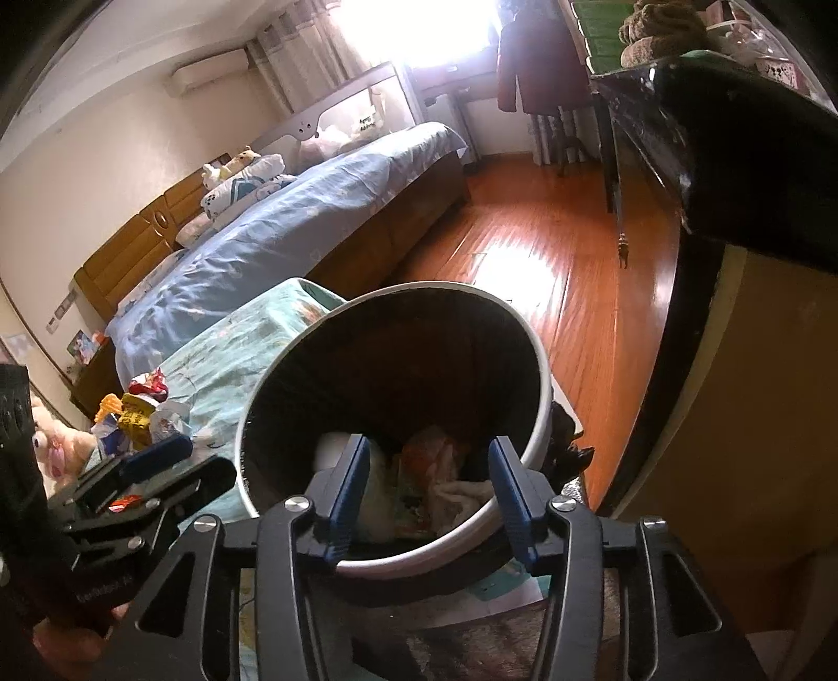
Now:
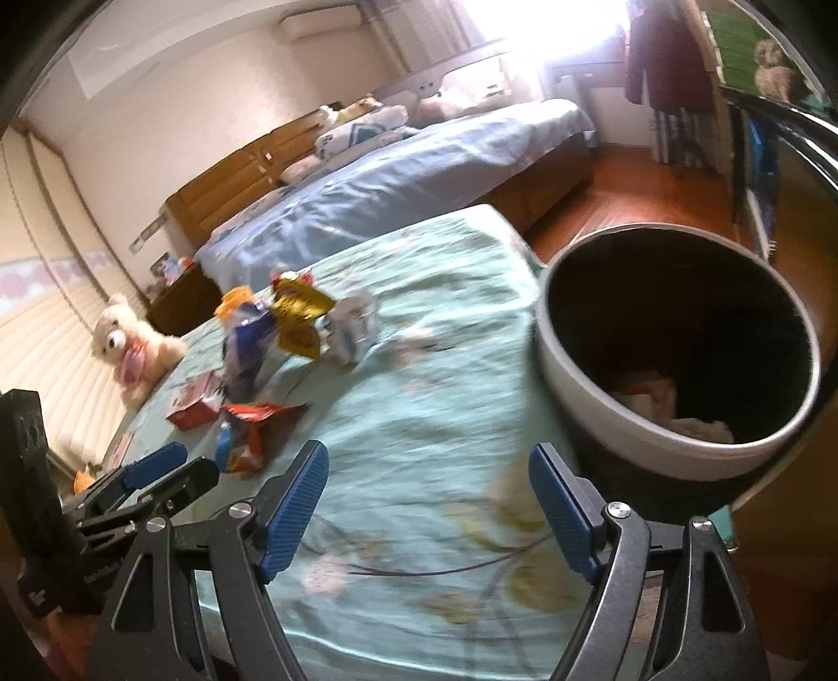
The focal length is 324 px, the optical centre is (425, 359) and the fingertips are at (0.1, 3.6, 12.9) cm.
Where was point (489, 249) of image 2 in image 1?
[269, 338]
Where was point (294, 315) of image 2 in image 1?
[132, 425]
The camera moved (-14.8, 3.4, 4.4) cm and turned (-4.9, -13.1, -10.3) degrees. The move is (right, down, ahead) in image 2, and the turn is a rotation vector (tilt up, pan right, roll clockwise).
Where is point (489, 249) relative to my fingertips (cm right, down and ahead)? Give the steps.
Match in image 1: (269, 338)
Lens distortion: too large to triangulate
Depth ≈ 30.8 cm
Right of the camera ≈ 6.4 cm
Down from the camera ≈ -11.1 cm
Offset = (right, down, depth) - fingertips = (6.4, -11.1, 30.8) - (0.1, 3.6, 12.9) = (6.3, -14.7, 17.9) cm
Would closing now pinch that exact spot? no
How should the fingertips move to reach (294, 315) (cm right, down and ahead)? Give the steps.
Match in image 1: (132, 425)
Lens distortion: too large to triangulate
Depth ≈ 25.8 cm
Right of the camera ≈ -11.2 cm
Down from the camera ≈ -3.8 cm
Offset = (right, down, depth) - fingertips = (-11.2, -3.8, 25.8) - (0.1, 3.6, 12.9) = (-11.3, -7.4, 12.9) cm
Would closing now pinch that exact spot? no
